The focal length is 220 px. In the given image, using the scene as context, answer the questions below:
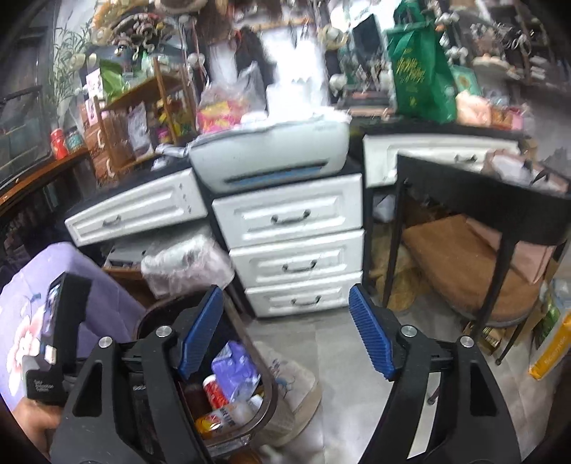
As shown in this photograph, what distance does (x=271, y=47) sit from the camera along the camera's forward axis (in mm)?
674

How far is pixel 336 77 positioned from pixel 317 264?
2.363ft

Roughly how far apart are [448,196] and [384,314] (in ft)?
1.179

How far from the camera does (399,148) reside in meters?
0.530

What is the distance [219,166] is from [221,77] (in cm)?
53.4

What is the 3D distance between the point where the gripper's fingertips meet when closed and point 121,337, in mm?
378

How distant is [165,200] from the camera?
1.925ft

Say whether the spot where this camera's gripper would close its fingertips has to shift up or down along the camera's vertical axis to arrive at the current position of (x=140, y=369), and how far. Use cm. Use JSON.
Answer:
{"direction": "down", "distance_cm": 1.7}

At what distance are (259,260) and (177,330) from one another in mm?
631

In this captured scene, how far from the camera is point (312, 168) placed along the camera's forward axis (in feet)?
1.784

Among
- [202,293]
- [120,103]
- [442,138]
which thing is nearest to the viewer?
[202,293]

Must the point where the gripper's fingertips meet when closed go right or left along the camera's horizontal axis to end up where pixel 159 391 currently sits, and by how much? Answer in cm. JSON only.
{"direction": "left", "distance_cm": 3.8}

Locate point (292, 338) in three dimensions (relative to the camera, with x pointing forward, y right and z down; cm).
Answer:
(81.8, 2.5, 43.9)

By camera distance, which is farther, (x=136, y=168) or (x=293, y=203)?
(x=136, y=168)

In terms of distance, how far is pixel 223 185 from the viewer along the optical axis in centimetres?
56.7

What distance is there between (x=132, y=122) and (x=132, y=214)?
1.328 feet

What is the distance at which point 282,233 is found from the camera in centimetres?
66.0

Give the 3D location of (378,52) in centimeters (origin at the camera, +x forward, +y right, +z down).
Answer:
(62.3, 38.1, -73.7)

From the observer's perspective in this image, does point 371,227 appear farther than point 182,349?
Yes

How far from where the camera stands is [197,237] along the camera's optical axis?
66.7 centimetres

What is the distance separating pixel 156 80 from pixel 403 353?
0.910 meters

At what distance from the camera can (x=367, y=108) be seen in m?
0.608

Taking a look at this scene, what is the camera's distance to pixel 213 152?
1.610 feet

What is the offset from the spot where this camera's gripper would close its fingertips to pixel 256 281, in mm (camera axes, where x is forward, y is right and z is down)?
(626, -106, 143)

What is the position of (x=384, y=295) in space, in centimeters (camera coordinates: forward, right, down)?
(73.1, 36.3, 23.9)

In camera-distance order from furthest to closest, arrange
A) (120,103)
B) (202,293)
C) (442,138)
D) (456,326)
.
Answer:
(456,326) > (120,103) > (442,138) > (202,293)
